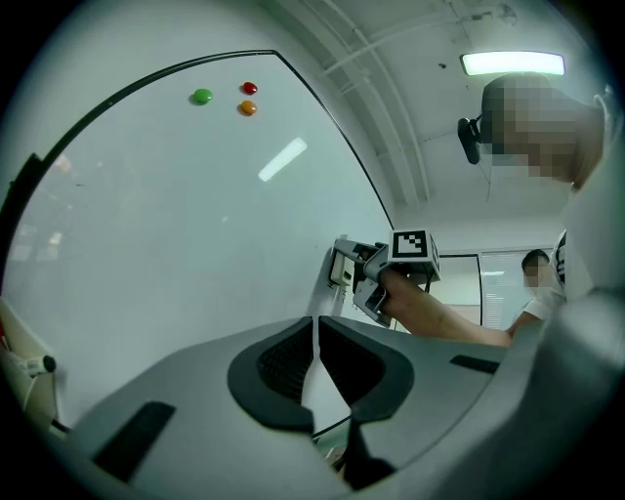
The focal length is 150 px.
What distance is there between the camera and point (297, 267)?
0.854ft

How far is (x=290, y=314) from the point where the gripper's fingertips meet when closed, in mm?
153

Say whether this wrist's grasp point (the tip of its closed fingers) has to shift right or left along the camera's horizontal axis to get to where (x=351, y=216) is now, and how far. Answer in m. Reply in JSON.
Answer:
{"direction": "right", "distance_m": 0.097}

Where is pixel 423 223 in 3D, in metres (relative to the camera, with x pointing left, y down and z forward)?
(-1.762, -0.392, 2.067)

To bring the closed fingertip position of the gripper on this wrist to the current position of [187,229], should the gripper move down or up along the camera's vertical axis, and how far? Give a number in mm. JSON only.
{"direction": "up", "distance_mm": 75}

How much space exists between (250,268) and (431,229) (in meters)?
2.609

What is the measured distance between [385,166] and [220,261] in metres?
2.624

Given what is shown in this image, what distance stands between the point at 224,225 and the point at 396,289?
264mm

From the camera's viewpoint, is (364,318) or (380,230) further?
(380,230)

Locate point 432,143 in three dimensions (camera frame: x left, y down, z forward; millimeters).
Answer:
(-1634, -1452, 1469)

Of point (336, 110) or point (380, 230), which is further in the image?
point (336, 110)

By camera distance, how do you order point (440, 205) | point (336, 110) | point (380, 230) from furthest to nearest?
point (440, 205) > point (336, 110) > point (380, 230)

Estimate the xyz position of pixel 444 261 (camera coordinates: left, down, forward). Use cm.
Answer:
(-302.7, 32.6, 277.6)

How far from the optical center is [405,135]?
153.0 cm

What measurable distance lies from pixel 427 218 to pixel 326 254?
2.568 m

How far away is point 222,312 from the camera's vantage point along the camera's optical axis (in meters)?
0.164

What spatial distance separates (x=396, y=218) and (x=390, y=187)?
56.7cm

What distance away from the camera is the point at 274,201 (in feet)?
0.768

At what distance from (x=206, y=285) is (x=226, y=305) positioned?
0.118 feet

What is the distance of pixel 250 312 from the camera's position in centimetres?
19.1

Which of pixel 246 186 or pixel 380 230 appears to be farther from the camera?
pixel 380 230

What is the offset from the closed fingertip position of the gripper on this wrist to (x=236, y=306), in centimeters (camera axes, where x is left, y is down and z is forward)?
(11.3, 2.6, 6.8)

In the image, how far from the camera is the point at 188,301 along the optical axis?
0.448 ft

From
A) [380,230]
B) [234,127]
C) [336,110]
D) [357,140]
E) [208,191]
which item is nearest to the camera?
[208,191]

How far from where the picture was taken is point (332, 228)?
0.343 meters

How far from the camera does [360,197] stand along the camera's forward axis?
472 millimetres

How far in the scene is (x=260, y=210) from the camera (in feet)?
0.704
